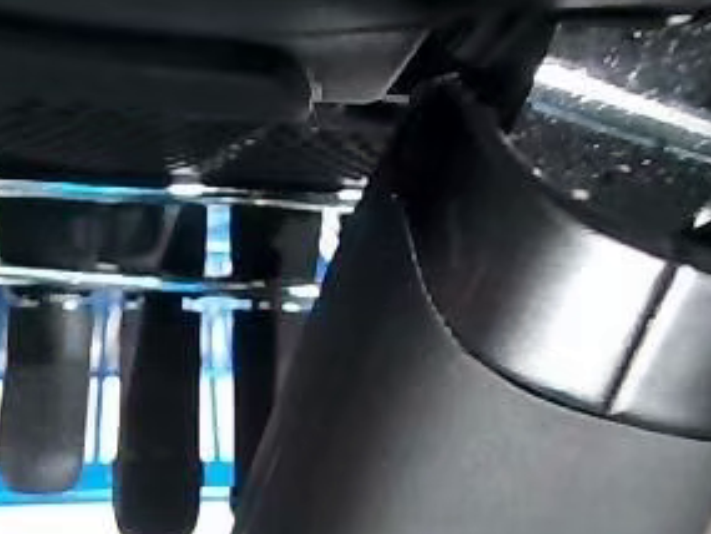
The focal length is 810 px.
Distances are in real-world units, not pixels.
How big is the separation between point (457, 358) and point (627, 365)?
0.01 meters

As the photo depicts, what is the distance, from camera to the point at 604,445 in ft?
0.24

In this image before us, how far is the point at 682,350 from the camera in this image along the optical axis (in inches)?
2.80

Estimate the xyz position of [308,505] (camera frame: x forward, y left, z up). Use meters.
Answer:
(0.079, 0.005, -0.024)

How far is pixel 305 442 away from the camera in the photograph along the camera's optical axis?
0.08 meters

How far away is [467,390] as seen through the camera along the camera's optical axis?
0.07 meters

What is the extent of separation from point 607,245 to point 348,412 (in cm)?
2.7

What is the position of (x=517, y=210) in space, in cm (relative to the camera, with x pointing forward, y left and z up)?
(6.9, -1.3, 0.4)

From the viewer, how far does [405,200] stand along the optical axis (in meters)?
0.08

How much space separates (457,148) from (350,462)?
30 mm

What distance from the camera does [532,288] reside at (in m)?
0.07

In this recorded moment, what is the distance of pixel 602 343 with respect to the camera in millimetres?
69

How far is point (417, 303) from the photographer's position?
0.07 metres

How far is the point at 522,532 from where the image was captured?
75mm

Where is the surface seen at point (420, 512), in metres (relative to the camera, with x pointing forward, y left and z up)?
(0.074, -0.006, -0.023)
